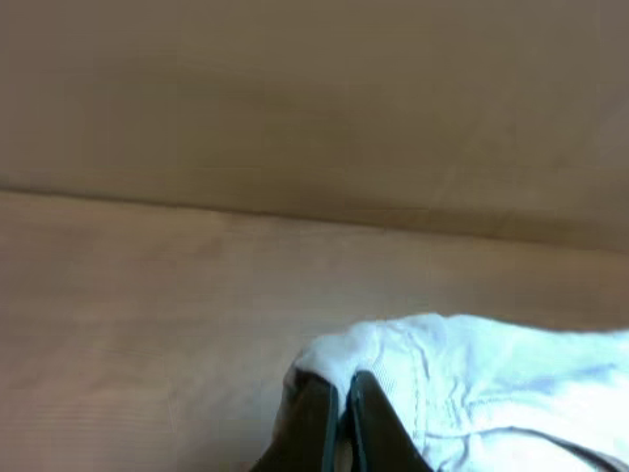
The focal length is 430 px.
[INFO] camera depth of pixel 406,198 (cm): 59.9
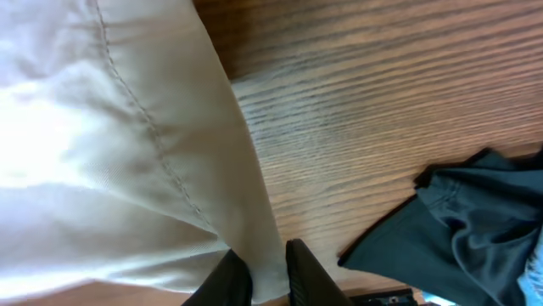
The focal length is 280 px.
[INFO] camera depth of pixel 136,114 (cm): 14.2
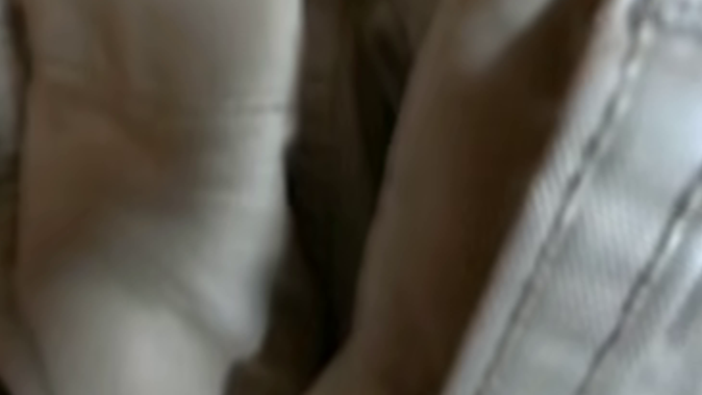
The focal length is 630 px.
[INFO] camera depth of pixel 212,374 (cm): 7.9
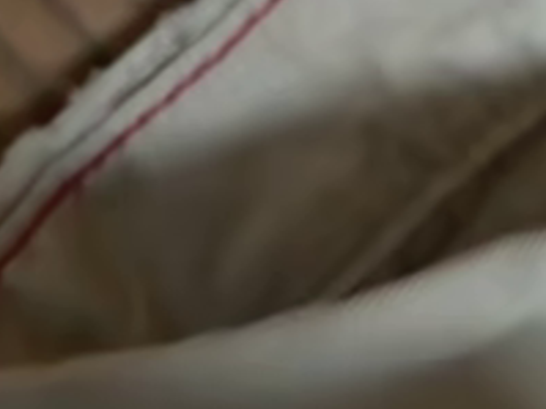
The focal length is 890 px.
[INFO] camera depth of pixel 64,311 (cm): 10.5
